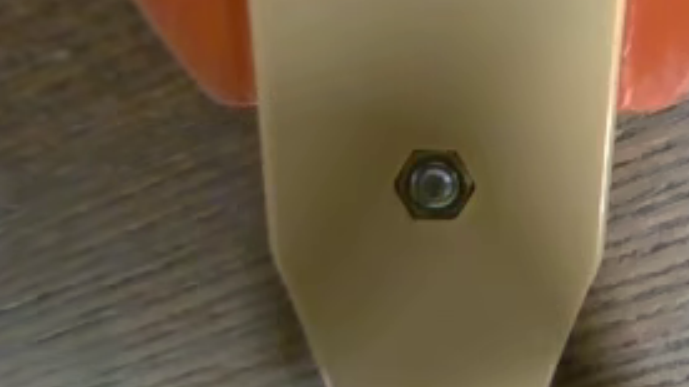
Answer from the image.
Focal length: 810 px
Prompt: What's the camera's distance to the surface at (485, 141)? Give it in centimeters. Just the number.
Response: 7.6

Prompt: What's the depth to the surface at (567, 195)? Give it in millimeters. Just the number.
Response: 77

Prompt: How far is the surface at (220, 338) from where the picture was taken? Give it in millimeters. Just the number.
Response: 109

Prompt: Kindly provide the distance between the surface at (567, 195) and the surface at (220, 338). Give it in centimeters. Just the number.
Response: 5.3

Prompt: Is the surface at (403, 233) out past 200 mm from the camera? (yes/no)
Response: No

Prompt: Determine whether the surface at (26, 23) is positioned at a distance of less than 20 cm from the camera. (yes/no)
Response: Yes

